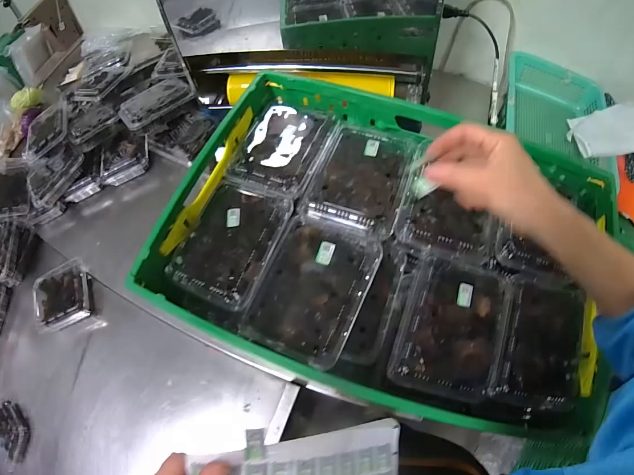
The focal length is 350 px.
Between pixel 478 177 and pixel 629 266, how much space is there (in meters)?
0.156

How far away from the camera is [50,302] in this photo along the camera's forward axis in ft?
1.950

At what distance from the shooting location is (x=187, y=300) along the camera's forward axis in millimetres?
469

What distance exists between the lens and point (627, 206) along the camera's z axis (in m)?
0.537

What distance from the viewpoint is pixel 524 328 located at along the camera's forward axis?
0.376 metres

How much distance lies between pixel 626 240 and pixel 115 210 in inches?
46.69

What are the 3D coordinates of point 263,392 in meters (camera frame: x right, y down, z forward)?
(-0.093, 0.258, 0.538)

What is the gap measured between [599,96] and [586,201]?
42.3cm

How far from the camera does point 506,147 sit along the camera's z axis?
24.9cm

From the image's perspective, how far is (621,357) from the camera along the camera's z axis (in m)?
0.212

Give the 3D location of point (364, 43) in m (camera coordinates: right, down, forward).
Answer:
(0.091, -0.403, 0.645)

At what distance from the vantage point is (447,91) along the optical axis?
870 mm

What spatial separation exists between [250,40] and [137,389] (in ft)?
3.175

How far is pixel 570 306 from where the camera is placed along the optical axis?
0.374 meters

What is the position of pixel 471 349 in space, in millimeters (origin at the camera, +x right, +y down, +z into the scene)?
(181, 137, 374)

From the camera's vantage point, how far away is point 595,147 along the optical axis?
0.514 meters

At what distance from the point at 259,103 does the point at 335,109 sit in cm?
13.1
